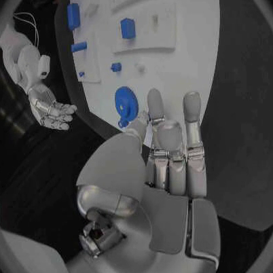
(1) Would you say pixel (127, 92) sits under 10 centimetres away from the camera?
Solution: No.
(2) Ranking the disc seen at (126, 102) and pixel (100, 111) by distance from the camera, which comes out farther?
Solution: Pixel (100, 111) is more distant.
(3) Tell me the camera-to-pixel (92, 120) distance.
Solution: Roughly 39.1 centimetres.
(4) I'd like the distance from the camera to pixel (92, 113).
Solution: I'd say 36.2 centimetres.
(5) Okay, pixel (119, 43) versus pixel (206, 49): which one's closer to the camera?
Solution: Pixel (206, 49) sits closer.
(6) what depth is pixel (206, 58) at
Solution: It's about 7.1 centimetres away.
